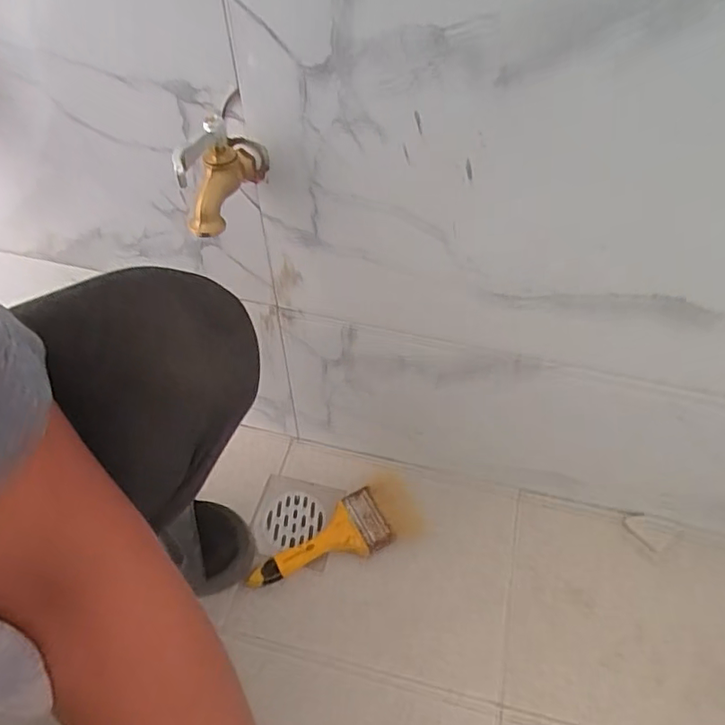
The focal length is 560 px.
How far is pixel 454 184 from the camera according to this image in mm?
378

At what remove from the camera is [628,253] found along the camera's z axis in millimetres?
385

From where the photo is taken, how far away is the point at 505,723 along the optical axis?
552 millimetres

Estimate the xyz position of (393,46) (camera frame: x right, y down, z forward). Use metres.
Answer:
(0.017, -0.169, 0.300)

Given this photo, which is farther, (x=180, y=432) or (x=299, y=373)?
(x=299, y=373)

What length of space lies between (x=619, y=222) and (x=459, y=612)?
44.7 cm

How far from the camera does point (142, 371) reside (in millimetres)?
330

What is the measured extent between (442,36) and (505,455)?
45.1 centimetres

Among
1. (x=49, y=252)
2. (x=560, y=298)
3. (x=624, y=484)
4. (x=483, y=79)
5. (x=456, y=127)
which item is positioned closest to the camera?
(x=483, y=79)

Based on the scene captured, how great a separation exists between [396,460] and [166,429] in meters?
0.413

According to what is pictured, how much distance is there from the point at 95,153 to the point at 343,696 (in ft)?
1.816

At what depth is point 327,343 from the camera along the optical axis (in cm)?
55.5

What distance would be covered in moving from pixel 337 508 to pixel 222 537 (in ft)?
0.456

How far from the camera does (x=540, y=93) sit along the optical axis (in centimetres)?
31.5

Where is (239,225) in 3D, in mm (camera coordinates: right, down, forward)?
(-101, -113, 461)

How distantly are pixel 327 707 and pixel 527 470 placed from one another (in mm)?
330

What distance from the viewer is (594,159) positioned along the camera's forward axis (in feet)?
1.206

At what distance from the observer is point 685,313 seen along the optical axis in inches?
16.28

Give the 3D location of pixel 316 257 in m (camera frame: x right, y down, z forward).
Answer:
(-0.039, -0.087, 0.469)

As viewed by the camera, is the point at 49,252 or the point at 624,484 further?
the point at 624,484

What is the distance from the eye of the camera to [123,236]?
51.0 centimetres

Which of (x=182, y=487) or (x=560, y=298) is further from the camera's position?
(x=560, y=298)

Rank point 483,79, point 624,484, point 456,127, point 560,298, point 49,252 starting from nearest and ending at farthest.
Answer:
point 483,79, point 456,127, point 560,298, point 49,252, point 624,484
